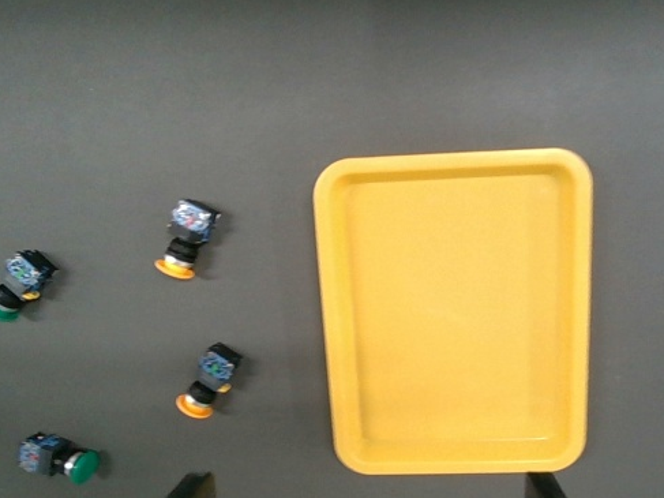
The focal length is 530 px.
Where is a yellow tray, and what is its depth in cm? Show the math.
Position in the image: (456, 254)
Edge pixels: (451, 155), (462, 472)
Size in pixels = sqrt((462 - 451)^2 + (472 - 155)^2) = 317 px
Actual size ≈ 33.1 cm
Depth = focal length * actual size / size in pixels = 530 * 33.1 / 317 = 55.3 cm
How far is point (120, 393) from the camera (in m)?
0.611
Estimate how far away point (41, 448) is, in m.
0.603
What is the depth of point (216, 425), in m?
0.611
